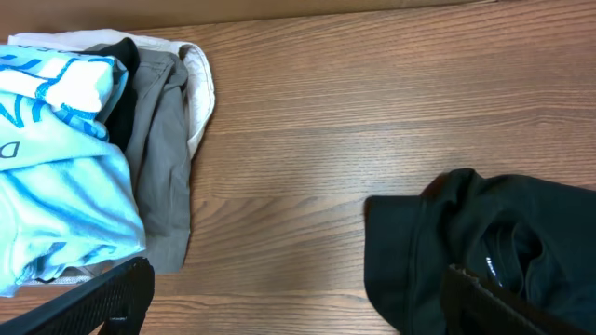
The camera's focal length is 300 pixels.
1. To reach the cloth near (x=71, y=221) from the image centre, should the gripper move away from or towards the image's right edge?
away from
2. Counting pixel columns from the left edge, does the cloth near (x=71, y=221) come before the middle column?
yes
